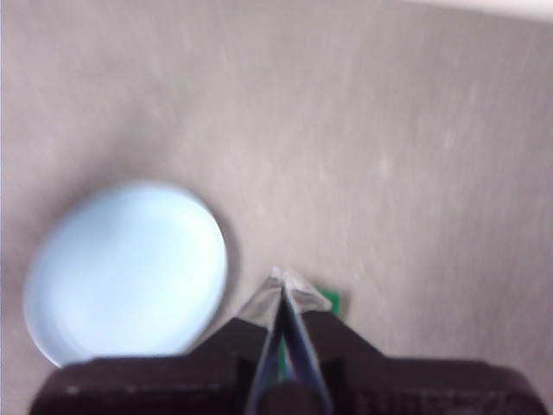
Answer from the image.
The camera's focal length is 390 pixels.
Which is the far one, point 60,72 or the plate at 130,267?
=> point 60,72
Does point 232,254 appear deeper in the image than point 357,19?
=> no
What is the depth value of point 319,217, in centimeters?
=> ~43.7 cm
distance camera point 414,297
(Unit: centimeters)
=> ~38.3 cm
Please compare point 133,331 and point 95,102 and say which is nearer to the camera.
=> point 133,331
